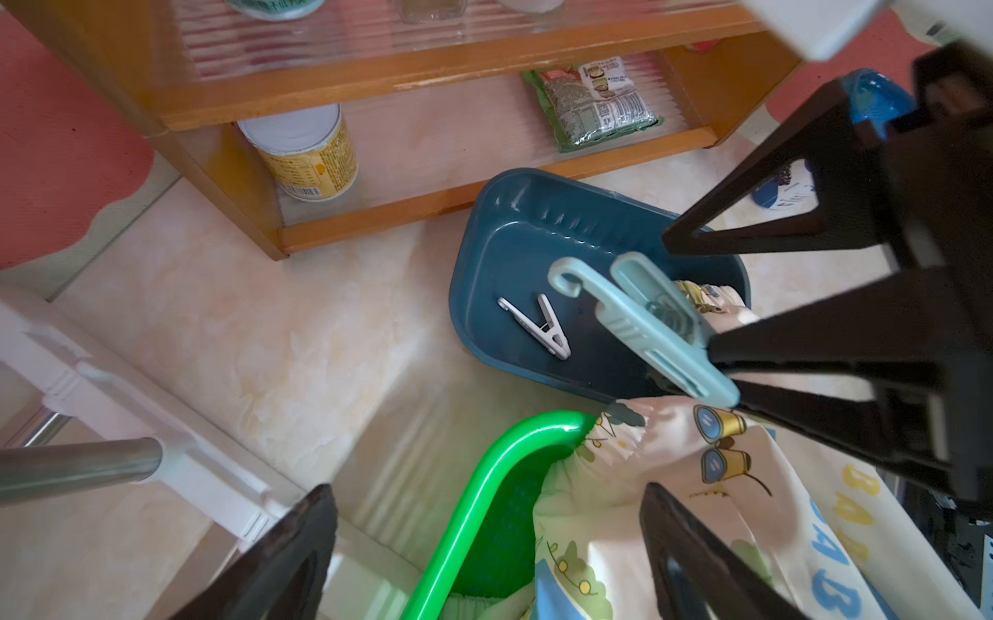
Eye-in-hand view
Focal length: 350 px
Tell me how much farther the gripper must advance to line up with the pale clothespin at x=550, y=334. Reply in plain English.
Answer:
Estimated 8.1 inches.
Quick one: fingertip distance to the blue tray at x=539, y=218? Reply in plain English.
Answer:
11.2 inches from the fingertips.
how far left-right is the pale clothespin at x=550, y=334 relative to the hand
Reply in plain English.
Answer:
2.1 inches right.
